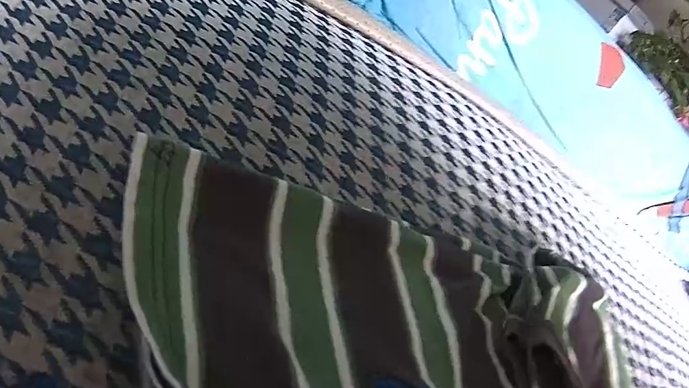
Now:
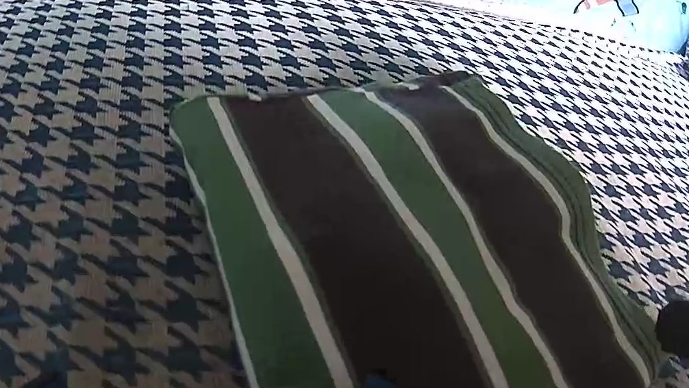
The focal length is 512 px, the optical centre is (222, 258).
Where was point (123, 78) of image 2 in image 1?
[398, 142]
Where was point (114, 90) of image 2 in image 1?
[393, 150]
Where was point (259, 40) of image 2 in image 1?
[473, 156]
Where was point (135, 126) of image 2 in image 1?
[411, 191]
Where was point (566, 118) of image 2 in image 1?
[618, 300]
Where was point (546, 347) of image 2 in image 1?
out of view
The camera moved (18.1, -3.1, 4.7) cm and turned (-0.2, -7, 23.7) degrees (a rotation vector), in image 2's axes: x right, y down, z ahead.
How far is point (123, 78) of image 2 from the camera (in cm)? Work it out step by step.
Same point in image 1: (398, 142)
Lens distortion: too large to triangulate
Depth ≈ 28.4 cm
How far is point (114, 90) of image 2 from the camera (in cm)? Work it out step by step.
Same point in image 1: (393, 150)
Lens distortion: too large to triangulate
Depth ≈ 27.7 cm
